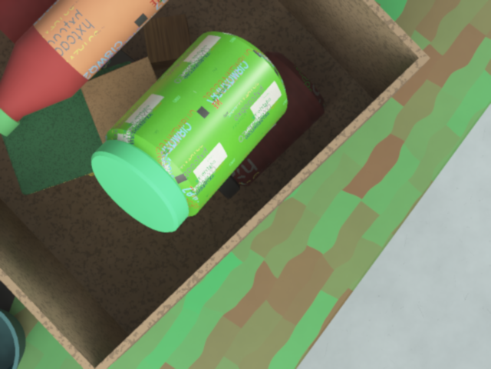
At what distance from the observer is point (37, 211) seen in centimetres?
88.8

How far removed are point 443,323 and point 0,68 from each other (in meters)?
1.05

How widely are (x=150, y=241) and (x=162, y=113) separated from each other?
24.4 centimetres

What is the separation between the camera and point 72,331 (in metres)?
0.70

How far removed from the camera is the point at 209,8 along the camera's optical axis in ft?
2.95

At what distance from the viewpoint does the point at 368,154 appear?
2.933 feet

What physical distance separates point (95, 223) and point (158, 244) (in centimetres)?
5.7

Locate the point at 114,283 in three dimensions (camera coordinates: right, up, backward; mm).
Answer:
(-111, -84, -885)

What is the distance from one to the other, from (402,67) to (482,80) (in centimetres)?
19.2

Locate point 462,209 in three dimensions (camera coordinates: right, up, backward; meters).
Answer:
(0.363, -0.042, -1.739)

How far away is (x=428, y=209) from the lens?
1.74 m

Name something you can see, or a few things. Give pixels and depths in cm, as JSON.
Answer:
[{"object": "block", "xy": [166, 40], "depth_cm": 86.0}]

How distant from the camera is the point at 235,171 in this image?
82.8cm

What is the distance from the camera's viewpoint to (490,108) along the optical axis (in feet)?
5.74

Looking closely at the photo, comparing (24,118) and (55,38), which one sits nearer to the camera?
(55,38)

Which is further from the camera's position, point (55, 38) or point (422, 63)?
point (55, 38)

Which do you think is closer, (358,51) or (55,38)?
(55,38)

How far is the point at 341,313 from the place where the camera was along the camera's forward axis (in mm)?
1730
